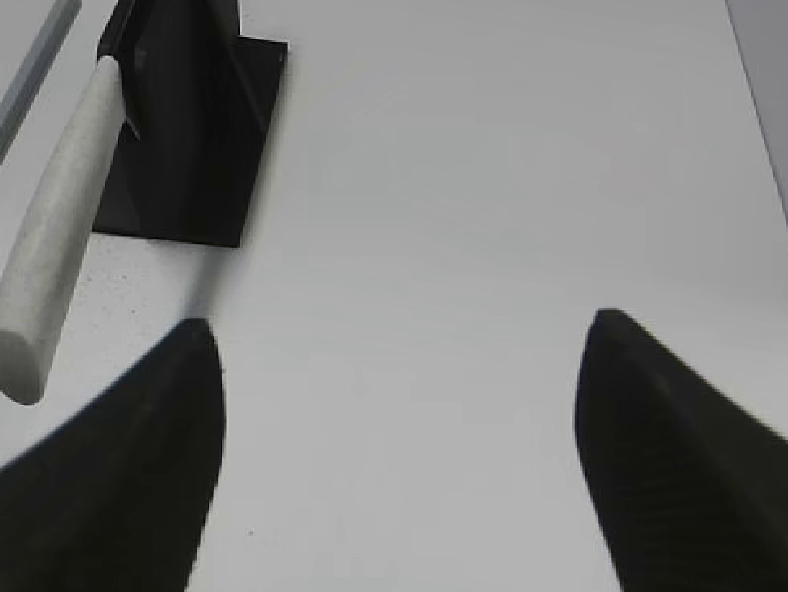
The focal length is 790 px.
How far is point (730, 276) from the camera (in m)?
0.441
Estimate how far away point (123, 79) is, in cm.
32.3
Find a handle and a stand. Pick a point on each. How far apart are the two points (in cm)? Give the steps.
Handle: pixel (53, 234), depth ≈ 26.6 cm
Stand: pixel (194, 97), depth ≈ 40.0 cm
Offset in the image plane ≈ 6.6 cm
Depth offset = 40.0 − 26.6 = 13.4 cm
Distance = √(offset in the image plane² + depth offset²) = √(6.6² + 13.4²) = 14.9 cm
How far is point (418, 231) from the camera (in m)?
0.434
